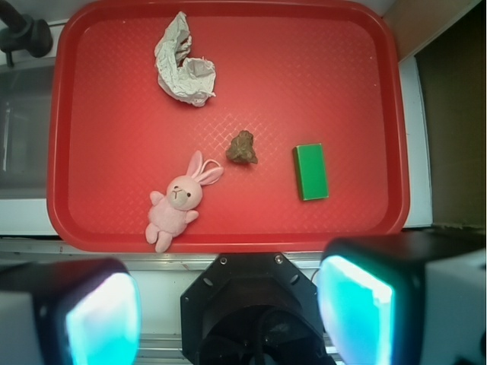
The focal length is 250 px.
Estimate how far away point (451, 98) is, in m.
0.266
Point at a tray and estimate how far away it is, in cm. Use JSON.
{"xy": [228, 236], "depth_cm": 27.9}
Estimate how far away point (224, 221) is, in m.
0.282
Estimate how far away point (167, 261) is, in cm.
28.2
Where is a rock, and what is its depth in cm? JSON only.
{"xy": [242, 147], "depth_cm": 25.9}
